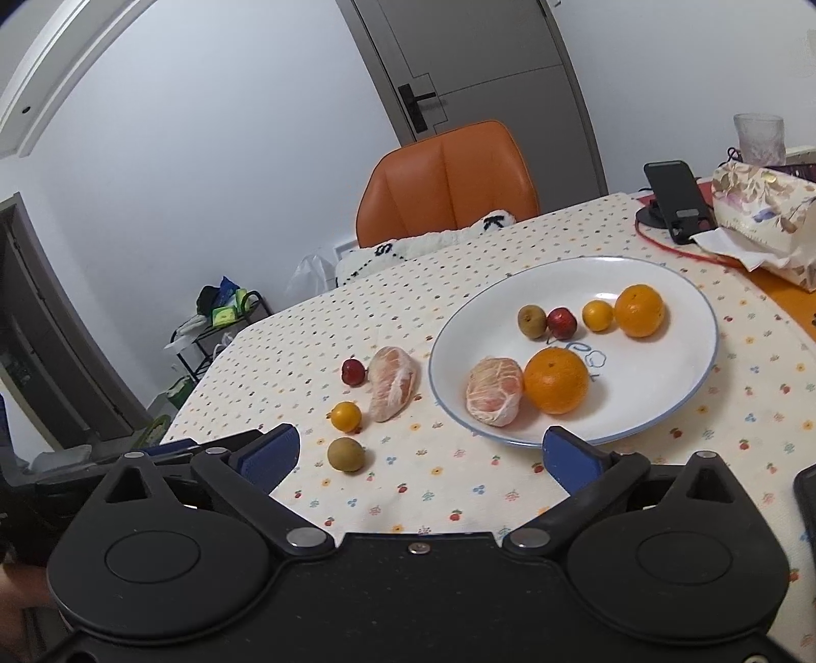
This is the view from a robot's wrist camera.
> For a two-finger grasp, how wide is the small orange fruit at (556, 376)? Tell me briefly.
I'd estimate 3.9 centimeters.
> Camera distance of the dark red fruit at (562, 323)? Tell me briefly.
About 27.7 centimeters from the camera.
